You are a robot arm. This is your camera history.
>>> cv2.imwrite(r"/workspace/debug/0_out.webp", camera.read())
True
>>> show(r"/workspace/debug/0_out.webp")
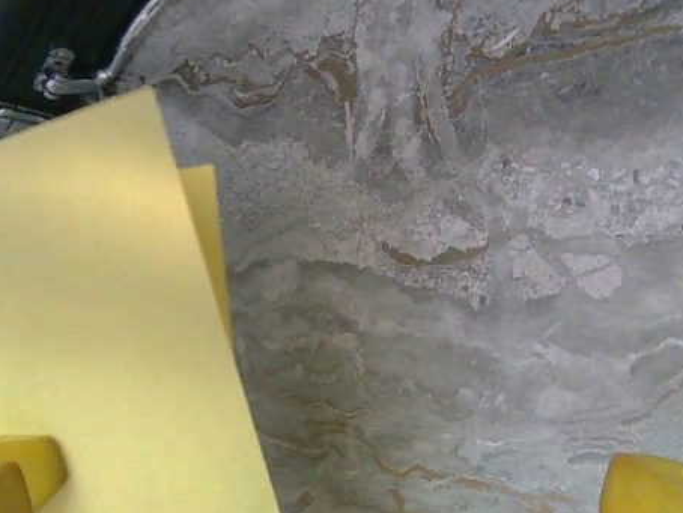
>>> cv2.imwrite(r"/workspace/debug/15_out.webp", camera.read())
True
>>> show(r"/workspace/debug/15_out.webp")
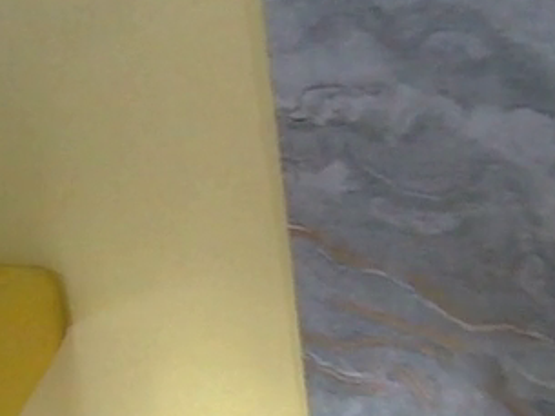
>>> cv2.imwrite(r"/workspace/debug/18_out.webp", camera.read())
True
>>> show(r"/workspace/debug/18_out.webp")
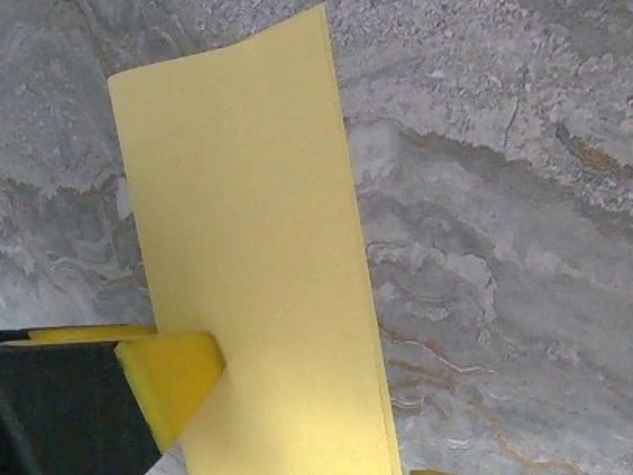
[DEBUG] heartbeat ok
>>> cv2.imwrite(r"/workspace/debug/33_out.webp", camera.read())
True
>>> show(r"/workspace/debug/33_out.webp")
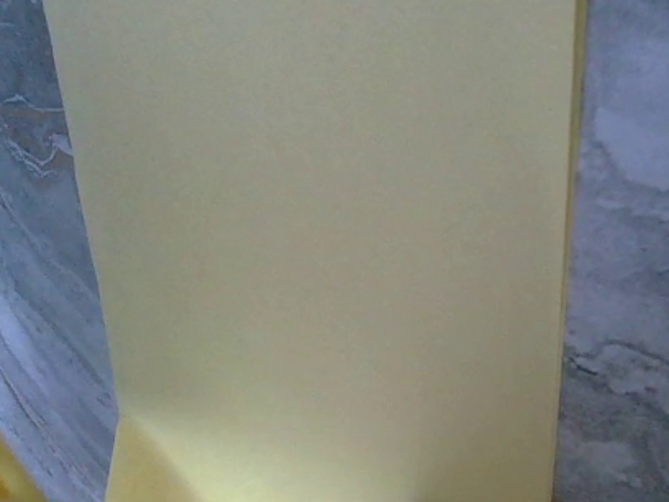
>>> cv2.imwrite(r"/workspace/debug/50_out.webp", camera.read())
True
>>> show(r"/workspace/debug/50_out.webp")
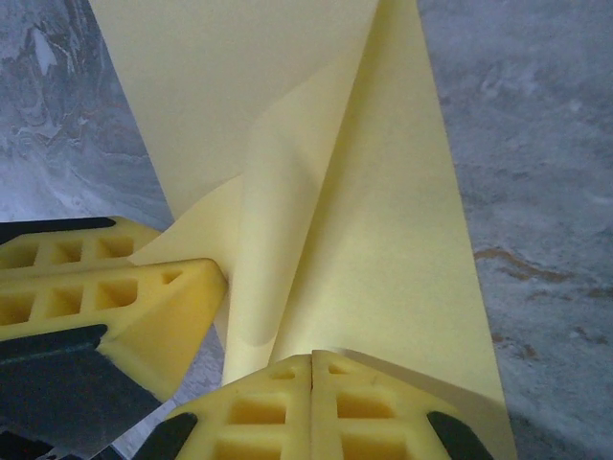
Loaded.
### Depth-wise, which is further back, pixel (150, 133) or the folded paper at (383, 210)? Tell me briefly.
Pixel (150, 133) is further away.

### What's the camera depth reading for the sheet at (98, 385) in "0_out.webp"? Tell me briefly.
Around 6.6 in.

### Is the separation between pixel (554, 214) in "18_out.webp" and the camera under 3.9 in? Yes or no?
No.

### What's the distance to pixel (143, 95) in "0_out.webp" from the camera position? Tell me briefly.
The depth is 7.0 in.

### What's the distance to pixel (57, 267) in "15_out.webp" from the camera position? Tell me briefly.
5.4 in, roughly.

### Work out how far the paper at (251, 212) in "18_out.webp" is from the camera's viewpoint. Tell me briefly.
7.9 in from the camera.

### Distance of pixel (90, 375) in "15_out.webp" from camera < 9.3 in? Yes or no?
Yes.

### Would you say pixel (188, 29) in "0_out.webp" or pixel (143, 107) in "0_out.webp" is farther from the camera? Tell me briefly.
It would be pixel (188, 29) in "0_out.webp".

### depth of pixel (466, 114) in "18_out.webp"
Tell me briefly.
About 5.5 in.

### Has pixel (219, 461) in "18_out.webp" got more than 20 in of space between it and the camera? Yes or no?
No.

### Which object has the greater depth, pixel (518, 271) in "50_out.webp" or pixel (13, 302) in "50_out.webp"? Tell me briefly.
That's pixel (13, 302) in "50_out.webp".

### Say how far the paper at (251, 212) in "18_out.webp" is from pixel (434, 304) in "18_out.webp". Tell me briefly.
About 2.9 in apart.

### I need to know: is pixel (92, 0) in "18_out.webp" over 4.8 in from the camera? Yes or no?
Yes.

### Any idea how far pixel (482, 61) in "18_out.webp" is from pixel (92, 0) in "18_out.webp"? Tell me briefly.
They're about 7.1 in apart.

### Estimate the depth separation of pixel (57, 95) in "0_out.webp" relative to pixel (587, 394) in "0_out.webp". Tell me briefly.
6.1 in more distance.

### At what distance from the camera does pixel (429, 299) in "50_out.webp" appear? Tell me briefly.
Somewhere near 3.0 in.

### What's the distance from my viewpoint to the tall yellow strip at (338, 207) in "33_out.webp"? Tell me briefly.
Maybe 3.5 in.

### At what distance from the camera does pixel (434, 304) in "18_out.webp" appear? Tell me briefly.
Roughly 6.2 in from the viewpoint.

